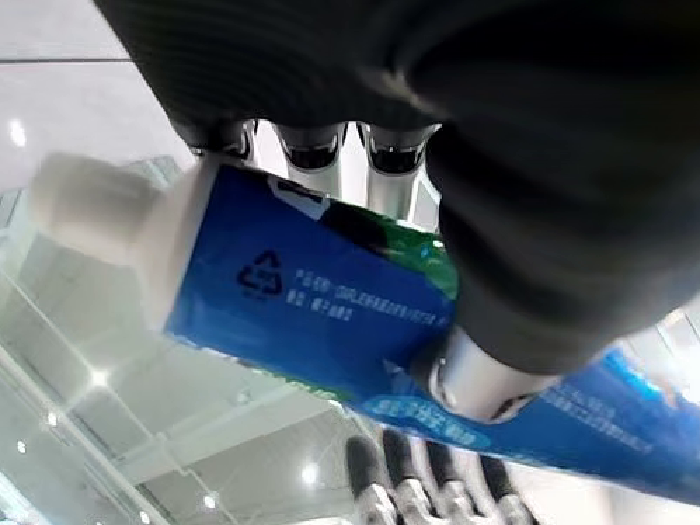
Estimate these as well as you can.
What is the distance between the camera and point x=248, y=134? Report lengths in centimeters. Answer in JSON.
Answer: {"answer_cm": 11.0}
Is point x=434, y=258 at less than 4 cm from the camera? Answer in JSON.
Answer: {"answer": false}
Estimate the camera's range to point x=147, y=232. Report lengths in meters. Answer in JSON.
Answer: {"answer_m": 0.093}
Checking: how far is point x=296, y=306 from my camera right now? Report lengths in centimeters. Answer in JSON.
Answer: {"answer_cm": 9.0}
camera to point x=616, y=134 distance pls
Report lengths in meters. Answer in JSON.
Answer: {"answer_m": 0.044}
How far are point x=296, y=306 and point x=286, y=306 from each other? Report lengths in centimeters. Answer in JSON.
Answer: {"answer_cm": 0.2}
